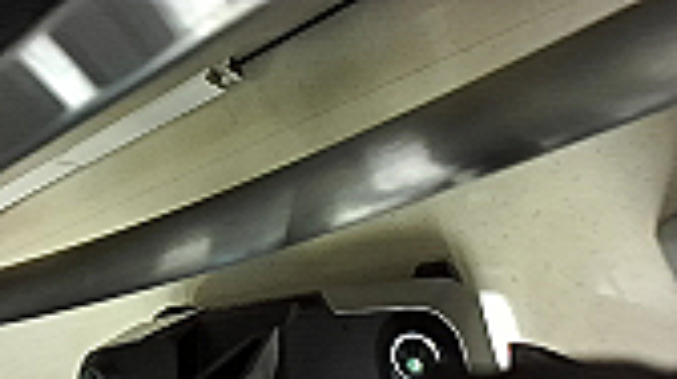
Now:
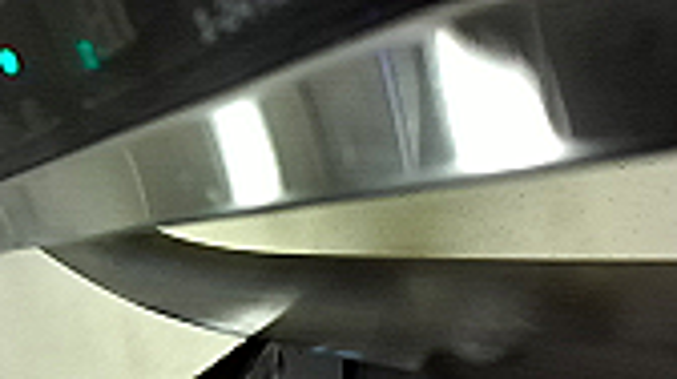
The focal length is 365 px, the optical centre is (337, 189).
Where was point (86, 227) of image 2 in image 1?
out of view
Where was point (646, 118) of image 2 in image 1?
on the gripper
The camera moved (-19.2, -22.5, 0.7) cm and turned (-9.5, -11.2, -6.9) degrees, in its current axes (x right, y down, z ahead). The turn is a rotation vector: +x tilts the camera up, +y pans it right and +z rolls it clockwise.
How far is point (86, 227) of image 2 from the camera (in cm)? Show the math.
In image 1: out of view, so can't triangulate
Depth ≈ 15.9 cm
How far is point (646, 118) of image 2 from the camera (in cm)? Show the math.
In image 1: it moves with the camera, so can't triangulate
Depth ≈ 7.3 cm
